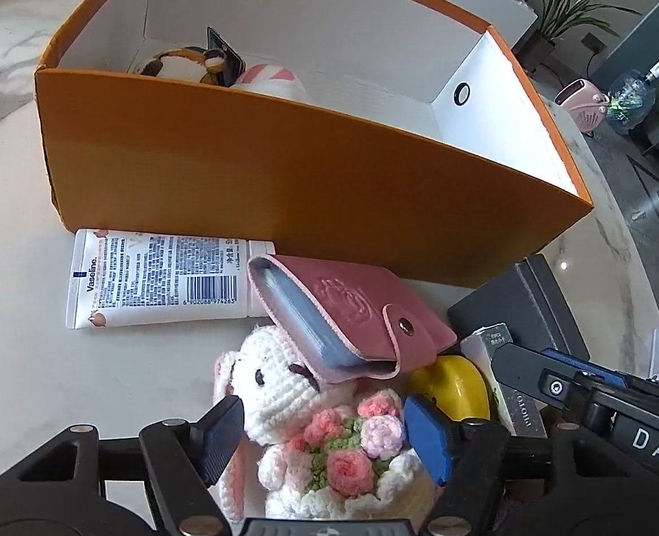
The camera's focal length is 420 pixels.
Q: is the point at <67, 149> nearer to camera compared to the point at <463, 115>
Answer in JSON.
A: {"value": true}
Q: Is the Vaseline tube at <156, 279> less than 0.3 m out from the lens? Answer in JSON.
A: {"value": true}
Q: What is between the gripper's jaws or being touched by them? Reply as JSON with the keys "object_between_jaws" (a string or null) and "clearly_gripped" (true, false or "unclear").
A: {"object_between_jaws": "white crocheted bunny with flowers", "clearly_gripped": "unclear"}
Q: Compare the depth of the point at <458, 120> and the orange box at <303, 174>; which is closer to the camera? Answer in JSON.
A: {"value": "orange box at <303, 174>"}
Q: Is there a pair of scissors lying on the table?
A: No, there are no scissors to be seen on the table.
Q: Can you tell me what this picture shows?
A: A gripper with blue-padded jaws reaches around a white crocheted bunny with pink flowers on a pale tabletop, near a pink snap-closed holder, a Vaseline tube, a yellow object, some dark and grey boxes, and an open orange-brown box with a few things inside.
